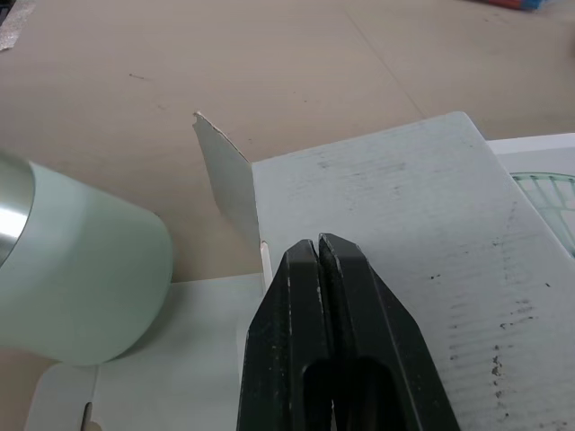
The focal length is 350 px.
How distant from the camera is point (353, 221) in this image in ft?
0.379

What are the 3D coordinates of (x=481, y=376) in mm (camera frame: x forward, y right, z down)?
(85, 47, 39)

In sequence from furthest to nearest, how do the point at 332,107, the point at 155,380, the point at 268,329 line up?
1. the point at 332,107
2. the point at 155,380
3. the point at 268,329

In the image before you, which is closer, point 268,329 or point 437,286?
point 268,329

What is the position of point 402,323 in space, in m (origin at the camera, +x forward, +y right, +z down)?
(0.066, 0.021, 0.020)

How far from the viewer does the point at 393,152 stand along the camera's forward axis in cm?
13.1

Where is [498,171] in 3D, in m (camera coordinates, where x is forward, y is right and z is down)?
(0.121, 0.072, -0.016)

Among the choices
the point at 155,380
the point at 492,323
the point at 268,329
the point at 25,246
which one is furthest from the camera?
the point at 155,380

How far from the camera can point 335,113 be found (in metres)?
0.290

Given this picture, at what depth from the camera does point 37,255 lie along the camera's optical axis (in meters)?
0.116

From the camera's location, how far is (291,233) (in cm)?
11.5

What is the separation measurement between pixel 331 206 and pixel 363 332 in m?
0.064

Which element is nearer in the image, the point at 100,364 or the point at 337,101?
the point at 100,364

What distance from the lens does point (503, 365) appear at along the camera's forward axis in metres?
0.086

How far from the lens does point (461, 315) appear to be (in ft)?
0.309

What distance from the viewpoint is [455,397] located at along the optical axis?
0.082 meters

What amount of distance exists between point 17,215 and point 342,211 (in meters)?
0.106

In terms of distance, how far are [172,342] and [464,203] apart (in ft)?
0.472

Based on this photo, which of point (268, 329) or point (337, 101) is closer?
point (268, 329)

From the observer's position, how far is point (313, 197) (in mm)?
122

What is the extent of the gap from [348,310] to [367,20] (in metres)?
0.422

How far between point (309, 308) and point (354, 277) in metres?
0.012

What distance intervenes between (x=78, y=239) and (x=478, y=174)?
0.144 m
